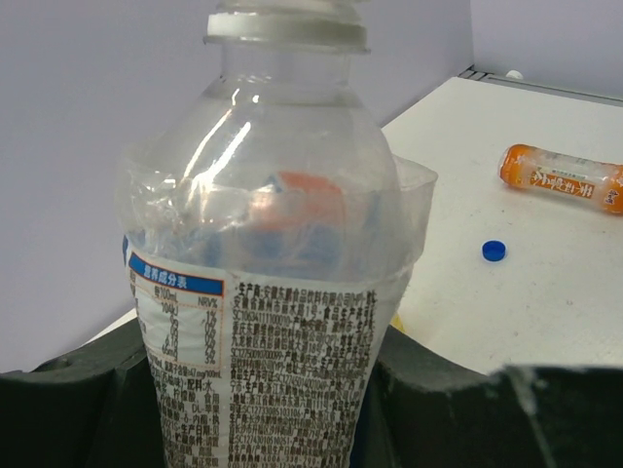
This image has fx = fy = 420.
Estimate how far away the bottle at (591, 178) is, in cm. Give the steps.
Physical span ≈ 5.7 cm
Edge pixels: (586, 203), (596, 162)
Span in pixels = √((596 - 586)² + (203 - 162)²) = 42 px
Depth = focal length × physical span / span in pixels = 420 × 5.7 / 42 = 57.0 cm
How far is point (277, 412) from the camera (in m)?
0.07
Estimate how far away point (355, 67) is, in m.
0.84
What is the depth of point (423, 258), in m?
0.65
